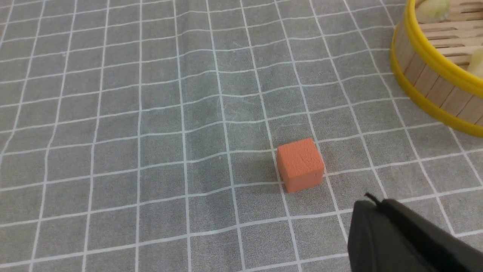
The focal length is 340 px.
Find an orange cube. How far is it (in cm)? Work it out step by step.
Pixel: (300, 165)
Endpoints: (294, 142), (307, 188)
Apparent size = √((307 − 294)² + (188 − 142)²) = 48 px
Real size ≈ 4.7 cm
Distance from the camera = focal length × real size ÷ apparent size = 340 × 4.7 ÷ 48 = 33.3 cm
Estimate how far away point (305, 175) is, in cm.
31.2
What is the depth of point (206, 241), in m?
0.314
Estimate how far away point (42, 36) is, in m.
0.476
